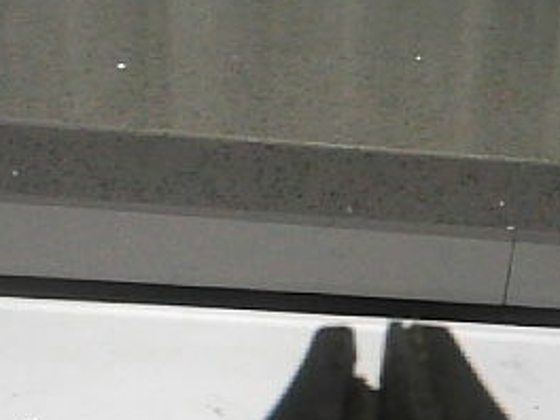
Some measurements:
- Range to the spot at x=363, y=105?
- 59cm
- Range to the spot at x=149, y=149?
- 53cm
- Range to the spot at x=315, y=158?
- 52cm
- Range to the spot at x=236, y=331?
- 54cm
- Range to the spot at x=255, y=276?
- 56cm
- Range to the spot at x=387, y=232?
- 55cm
